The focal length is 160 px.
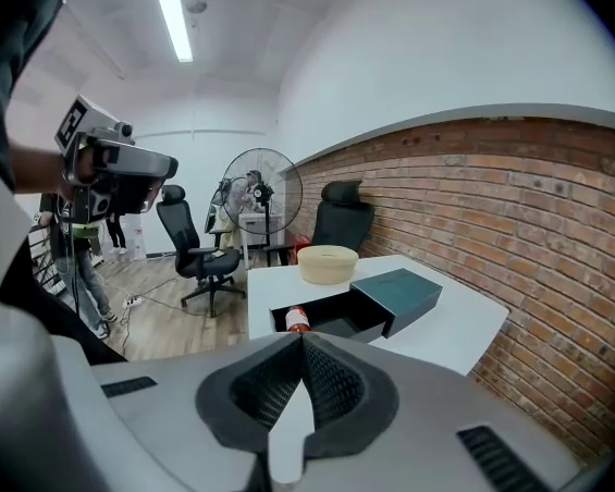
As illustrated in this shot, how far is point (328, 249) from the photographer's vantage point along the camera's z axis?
25.14 inches

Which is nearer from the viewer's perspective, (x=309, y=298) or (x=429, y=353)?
(x=429, y=353)

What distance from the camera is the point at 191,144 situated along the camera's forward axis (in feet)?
7.125

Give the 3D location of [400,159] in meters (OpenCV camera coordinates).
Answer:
(0.535, -0.502, 0.830)

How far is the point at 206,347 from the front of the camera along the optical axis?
98.6cm

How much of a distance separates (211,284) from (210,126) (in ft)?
8.570

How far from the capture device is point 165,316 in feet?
3.944

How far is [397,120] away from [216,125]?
2.909 m

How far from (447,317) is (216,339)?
143.2cm

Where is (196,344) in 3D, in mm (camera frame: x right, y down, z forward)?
(-854, 755, 993)

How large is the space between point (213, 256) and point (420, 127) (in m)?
1.894

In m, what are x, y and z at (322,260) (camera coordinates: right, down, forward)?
(0.048, 0.046, 0.518)

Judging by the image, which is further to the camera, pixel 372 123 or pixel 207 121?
pixel 207 121

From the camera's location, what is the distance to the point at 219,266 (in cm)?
133.3

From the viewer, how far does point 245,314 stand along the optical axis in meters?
1.411

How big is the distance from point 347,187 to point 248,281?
0.836m

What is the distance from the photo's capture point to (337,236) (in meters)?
1.143

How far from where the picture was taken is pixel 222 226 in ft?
8.261

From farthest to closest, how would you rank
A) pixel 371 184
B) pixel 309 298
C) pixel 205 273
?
pixel 205 273, pixel 371 184, pixel 309 298

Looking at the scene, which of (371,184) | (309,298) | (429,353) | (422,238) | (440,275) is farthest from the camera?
(371,184)

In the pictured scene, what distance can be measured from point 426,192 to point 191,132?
10.950 ft

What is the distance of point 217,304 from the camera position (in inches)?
59.06
